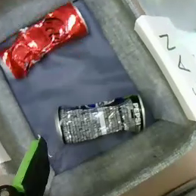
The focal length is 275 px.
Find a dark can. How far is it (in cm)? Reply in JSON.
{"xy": [101, 118], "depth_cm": 34.1}
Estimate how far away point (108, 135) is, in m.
0.376
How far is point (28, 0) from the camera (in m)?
0.367
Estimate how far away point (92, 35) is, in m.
0.396
